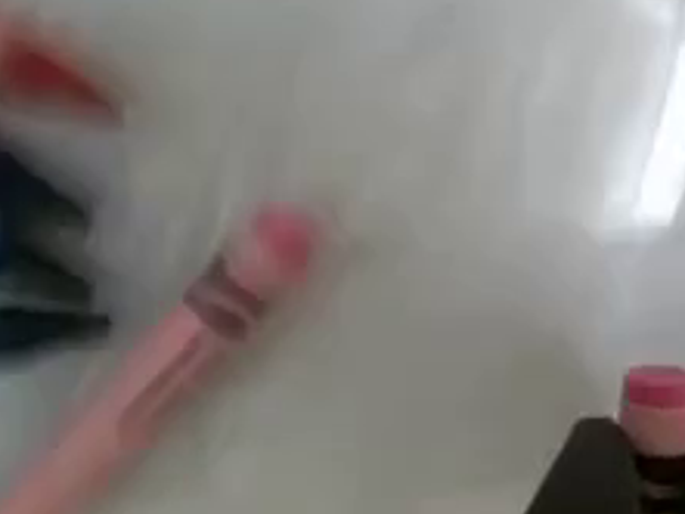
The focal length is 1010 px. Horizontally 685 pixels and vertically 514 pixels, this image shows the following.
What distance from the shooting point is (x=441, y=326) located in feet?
0.439

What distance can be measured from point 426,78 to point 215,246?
0.034 m

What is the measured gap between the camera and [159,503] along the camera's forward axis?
137mm

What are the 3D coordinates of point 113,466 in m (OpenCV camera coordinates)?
(-0.028, 0.026, 0.134)

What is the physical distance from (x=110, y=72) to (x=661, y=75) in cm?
6.9

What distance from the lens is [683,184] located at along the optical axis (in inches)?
5.17

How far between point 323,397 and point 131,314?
1.02 inches

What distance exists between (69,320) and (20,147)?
2.1cm

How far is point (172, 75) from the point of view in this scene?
13.1cm

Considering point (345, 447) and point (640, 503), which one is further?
point (345, 447)

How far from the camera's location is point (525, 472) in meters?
0.136

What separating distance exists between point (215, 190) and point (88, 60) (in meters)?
0.021

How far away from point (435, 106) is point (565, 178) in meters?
0.019

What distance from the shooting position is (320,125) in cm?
13.1

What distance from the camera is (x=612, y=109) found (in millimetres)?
130

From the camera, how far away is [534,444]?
135mm

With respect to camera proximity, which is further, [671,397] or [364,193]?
[364,193]

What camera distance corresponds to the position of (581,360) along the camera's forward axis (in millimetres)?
134

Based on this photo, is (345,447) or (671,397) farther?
(345,447)

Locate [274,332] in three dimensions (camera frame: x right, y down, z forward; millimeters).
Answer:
(-8, 10, 134)

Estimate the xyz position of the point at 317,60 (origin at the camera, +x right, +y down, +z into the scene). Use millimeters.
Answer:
(-2, -24, 130)
